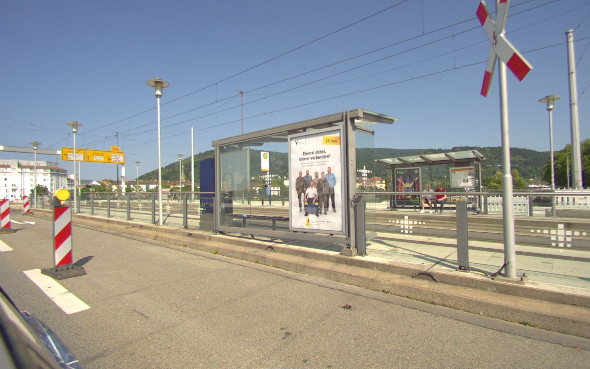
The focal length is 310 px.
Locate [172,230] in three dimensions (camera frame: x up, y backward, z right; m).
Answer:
(-1.29, -8.75, -3.36)

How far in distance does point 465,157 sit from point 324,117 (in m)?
10.4

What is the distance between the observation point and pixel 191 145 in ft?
133

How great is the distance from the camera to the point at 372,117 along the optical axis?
559cm

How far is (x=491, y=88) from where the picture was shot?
3922 mm

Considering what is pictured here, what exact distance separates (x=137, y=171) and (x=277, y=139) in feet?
105

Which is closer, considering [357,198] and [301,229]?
[357,198]

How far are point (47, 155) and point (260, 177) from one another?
2080 inches

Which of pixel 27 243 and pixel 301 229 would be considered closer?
pixel 301 229

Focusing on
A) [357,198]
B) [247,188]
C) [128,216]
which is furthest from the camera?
[128,216]

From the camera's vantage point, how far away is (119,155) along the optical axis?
5339 cm

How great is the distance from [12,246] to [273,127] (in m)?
7.98

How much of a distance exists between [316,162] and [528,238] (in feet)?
19.4

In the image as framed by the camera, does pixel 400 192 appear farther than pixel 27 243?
No

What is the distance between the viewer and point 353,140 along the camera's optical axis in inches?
202

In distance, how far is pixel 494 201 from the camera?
16572 mm

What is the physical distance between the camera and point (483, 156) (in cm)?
1280

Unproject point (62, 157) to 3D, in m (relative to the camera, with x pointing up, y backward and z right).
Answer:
(3.89, -46.64, -34.74)

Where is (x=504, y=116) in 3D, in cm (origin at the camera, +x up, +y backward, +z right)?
(78, -368, 257)

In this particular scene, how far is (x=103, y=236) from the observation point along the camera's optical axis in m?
9.77

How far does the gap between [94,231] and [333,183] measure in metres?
9.86

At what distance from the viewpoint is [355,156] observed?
17.0 ft

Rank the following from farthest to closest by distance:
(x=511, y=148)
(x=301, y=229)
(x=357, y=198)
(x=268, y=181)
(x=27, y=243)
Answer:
(x=27, y=243), (x=301, y=229), (x=268, y=181), (x=357, y=198), (x=511, y=148)
